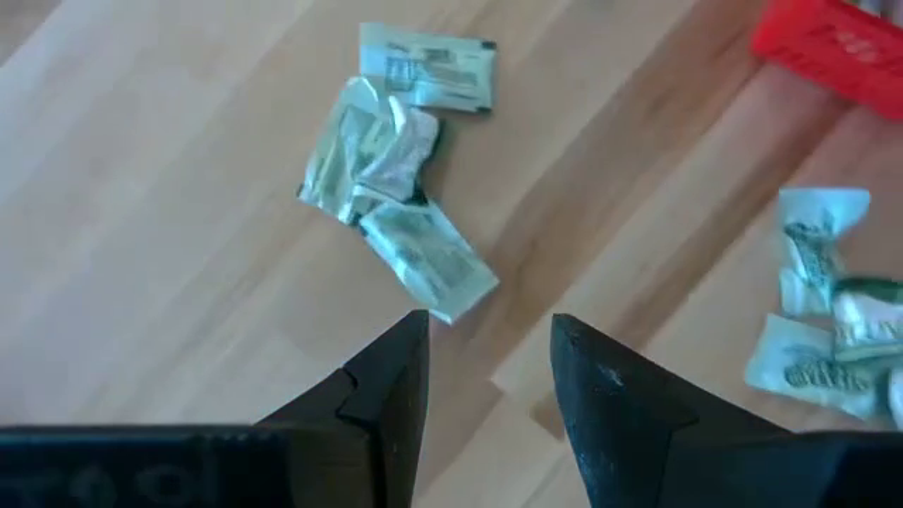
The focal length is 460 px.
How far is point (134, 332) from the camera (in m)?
0.210
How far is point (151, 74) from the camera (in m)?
0.212
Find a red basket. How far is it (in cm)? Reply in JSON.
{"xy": [835, 43], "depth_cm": 17.7}
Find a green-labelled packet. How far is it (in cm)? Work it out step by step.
Location: (377, 138)
Edge pixels: (339, 218), (397, 101)
Apparent span = √((397 - 339)² + (218 - 101)²) = 131 px
Actual span ≈ 5.9 cm
Distance = focal length · actual span / apparent span = 460 · 5.9 / 131 = 20.7 cm
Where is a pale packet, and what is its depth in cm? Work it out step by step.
Location: (446, 277)
Edge pixels: (384, 203), (471, 307)
Apparent span = √((471 - 384)² + (307 - 203)²) = 136 px
Actual span ≈ 6.1 cm
Distance = focal length · actual span / apparent span = 460 · 6.1 / 136 = 20.6 cm
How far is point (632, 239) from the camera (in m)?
0.212
